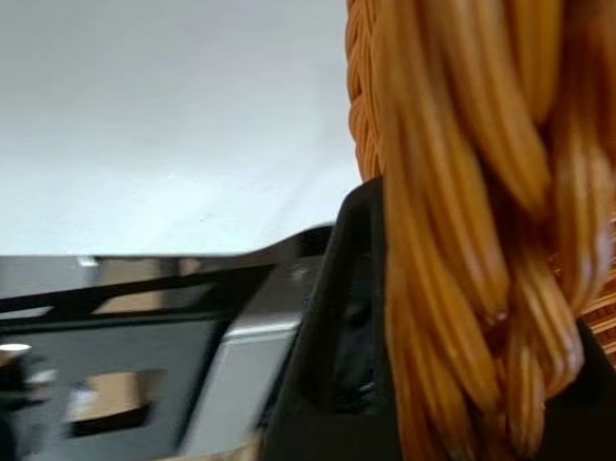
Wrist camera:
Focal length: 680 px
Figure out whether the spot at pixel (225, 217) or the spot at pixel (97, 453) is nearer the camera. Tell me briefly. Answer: The spot at pixel (225, 217) is in front.
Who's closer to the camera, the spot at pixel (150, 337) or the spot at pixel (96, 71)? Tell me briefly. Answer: The spot at pixel (96, 71).
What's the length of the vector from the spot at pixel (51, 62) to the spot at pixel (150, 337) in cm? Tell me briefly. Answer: Roughly 19.4 cm.
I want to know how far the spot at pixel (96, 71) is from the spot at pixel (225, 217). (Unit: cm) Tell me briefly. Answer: Looks like 10.7 cm.
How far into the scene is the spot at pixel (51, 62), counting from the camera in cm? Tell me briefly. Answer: I'd say 28.3 cm.
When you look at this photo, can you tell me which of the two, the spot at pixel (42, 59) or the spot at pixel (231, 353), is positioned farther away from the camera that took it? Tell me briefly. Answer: The spot at pixel (231, 353) is deeper.
